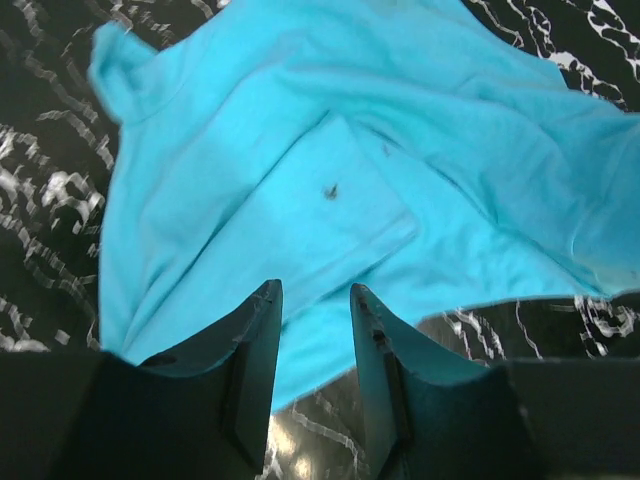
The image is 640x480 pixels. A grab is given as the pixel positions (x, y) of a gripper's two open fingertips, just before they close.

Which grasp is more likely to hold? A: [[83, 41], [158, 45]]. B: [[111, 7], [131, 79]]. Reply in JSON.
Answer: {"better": "A", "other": "finger_hits_object"}

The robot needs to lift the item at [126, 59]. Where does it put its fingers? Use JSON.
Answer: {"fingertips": [[79, 98], [180, 97]]}

